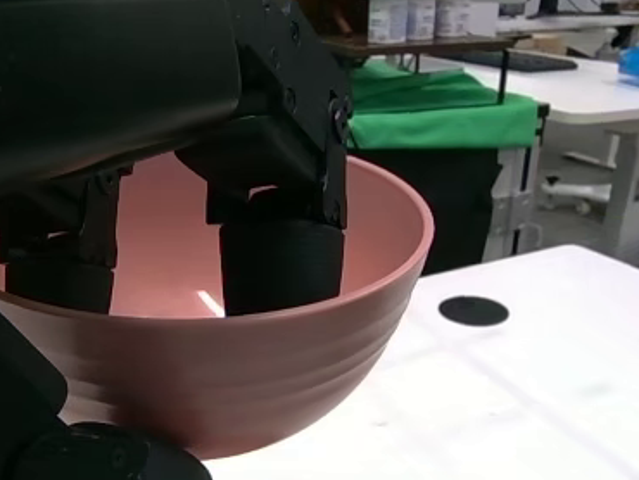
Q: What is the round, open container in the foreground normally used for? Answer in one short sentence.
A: It is normally used for holding or serving food.
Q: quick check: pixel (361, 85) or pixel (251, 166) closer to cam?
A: pixel (251, 166)
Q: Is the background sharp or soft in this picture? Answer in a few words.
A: Somewhat soft and blurry.
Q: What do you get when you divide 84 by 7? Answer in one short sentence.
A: Dividing 84 by 7 gives 12.
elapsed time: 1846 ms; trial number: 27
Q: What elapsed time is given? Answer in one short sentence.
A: The elapsed time given is 1846 ms.
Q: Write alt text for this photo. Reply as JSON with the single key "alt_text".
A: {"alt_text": "Black robot gripper fingers at a pink bowl above a white table, with a green cloth and desks in the background."}
